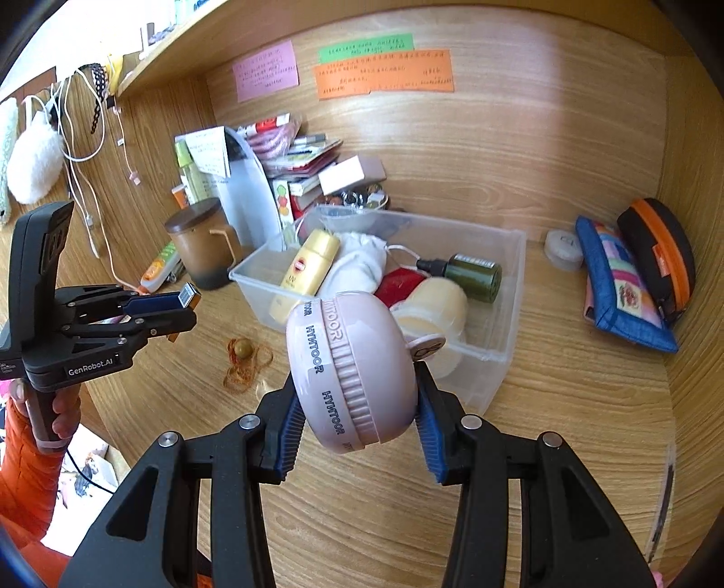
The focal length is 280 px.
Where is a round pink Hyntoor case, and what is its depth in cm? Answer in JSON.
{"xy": [350, 356], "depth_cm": 8.3}
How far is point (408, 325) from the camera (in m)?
0.190
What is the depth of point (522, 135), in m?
0.270
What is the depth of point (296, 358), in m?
0.085
